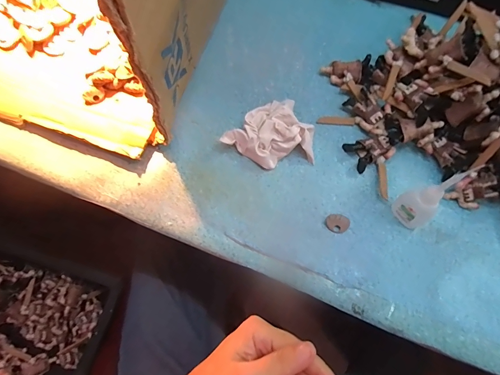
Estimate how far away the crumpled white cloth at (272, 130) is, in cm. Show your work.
Opposite edges: (220, 138), (313, 138)
Actual span ≈ 10.5 cm
Span in the image = 313 − 220 = 93 px
Focal length ≈ 320 px
Distance = focal length × actual span / span in the image = 320 × 10.5 / 93 = 36.1 cm
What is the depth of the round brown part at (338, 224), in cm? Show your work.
Opposite edges: (324, 223), (350, 223)
Actual span ≈ 2.7 cm
Span in the image = 350 − 324 = 26 px
Distance = focal length × actual span / span in the image = 320 × 2.7 / 26 = 33.2 cm
